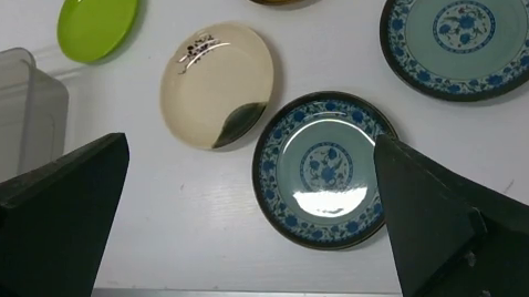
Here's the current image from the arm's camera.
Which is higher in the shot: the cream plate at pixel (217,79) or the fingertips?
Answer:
the cream plate at pixel (217,79)
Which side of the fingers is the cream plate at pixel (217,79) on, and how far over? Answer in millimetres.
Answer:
53 millimetres to the left
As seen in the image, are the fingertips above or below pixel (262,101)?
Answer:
below
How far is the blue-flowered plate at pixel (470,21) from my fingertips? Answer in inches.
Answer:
13.3 inches
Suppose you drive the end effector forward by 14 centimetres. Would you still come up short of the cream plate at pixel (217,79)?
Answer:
yes
